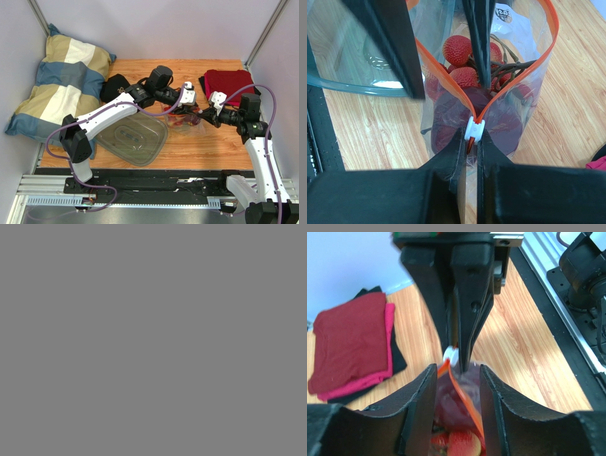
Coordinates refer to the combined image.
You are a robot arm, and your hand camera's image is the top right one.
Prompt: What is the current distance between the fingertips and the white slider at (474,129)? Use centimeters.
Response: 3.6

